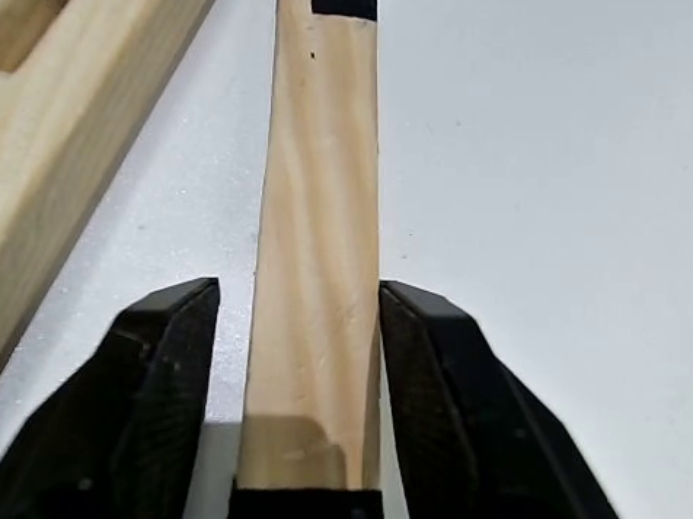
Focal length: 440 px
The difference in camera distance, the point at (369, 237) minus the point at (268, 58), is -2 centimeters.
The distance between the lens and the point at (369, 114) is 11 centimeters.
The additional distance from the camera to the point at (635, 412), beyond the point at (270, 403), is 3 centimeters.
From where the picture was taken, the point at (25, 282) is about 9 centimeters away.
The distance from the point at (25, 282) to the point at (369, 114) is 9 centimeters.
